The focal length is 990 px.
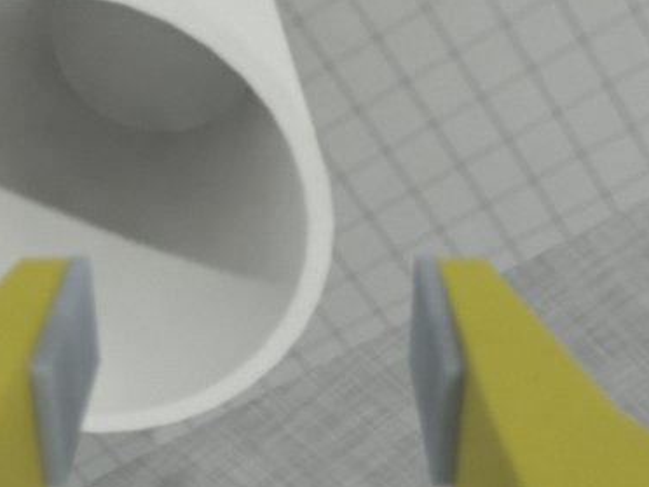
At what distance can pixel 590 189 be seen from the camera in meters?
0.209

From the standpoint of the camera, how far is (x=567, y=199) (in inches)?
8.27

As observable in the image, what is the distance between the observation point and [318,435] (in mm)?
244

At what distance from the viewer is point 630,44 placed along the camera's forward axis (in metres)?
0.193

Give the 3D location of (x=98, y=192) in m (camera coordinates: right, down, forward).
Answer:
(-0.041, -0.009, 0.178)

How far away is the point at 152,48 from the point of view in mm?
188

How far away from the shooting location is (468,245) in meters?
0.216

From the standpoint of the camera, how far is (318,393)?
23.8cm

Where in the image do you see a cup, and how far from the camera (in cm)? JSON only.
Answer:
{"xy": [82, 159], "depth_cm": 18.2}

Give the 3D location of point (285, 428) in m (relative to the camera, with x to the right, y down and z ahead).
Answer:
(-0.010, 0.045, 0.243)

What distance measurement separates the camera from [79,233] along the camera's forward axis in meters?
0.168
